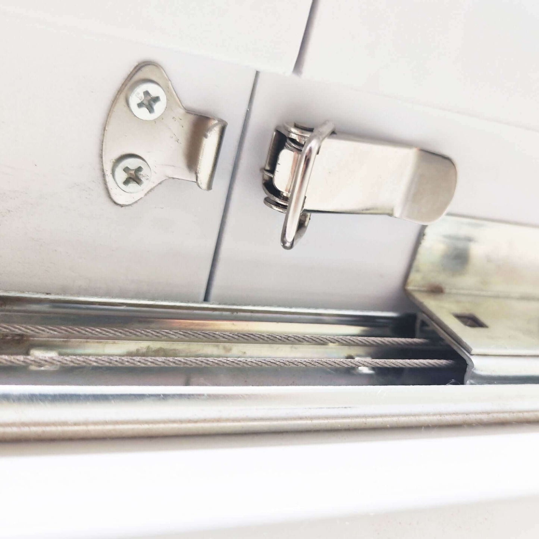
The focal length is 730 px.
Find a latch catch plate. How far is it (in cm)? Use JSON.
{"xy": [156, 138], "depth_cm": 13.1}
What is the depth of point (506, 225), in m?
0.17
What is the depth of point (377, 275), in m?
0.16
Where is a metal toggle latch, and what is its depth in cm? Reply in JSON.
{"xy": [351, 178], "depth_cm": 13.8}
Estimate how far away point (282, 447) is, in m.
0.12
